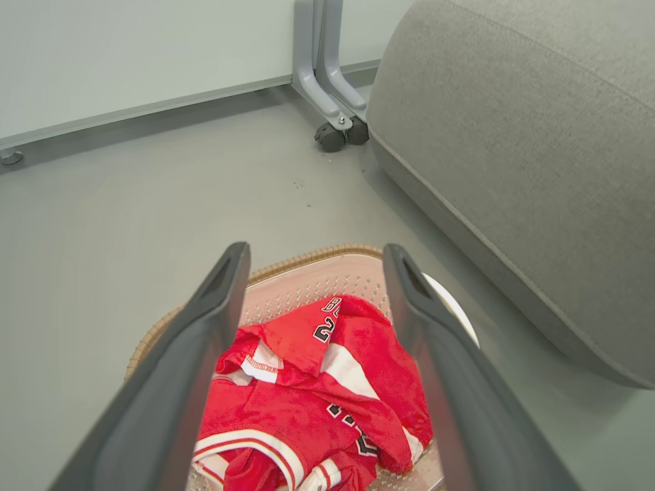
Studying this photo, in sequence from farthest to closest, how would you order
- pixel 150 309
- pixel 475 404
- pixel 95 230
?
pixel 95 230, pixel 150 309, pixel 475 404

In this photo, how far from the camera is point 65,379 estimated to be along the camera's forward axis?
41.8cm

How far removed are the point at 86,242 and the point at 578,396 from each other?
840 mm

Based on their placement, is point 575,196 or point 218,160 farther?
point 218,160

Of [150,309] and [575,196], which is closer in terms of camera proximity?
[575,196]

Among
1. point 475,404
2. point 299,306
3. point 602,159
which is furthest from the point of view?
point 299,306

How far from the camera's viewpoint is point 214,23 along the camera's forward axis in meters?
0.63

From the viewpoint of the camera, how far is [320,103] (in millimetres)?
752

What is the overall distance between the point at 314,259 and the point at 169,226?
0.34m

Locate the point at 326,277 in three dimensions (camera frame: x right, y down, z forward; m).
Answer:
(-0.001, 0.041, 0.424)

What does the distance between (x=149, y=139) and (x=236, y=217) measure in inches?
12.46

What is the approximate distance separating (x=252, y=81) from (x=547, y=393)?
827mm

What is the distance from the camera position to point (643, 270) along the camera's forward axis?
1.081 ft

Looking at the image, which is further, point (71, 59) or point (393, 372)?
point (71, 59)

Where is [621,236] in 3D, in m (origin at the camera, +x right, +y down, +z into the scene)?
(0.294, -0.009, 0.338)

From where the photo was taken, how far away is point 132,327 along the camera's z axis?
1.558ft

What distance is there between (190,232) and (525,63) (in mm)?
545

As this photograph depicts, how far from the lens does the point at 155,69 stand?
63.4cm

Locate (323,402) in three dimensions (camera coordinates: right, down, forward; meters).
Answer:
(-0.004, 0.179, 0.372)

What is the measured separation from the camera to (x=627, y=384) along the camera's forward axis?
421 millimetres

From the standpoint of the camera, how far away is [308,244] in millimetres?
607

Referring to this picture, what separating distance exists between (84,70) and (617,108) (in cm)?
77.6

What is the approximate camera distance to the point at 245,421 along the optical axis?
13.32 inches
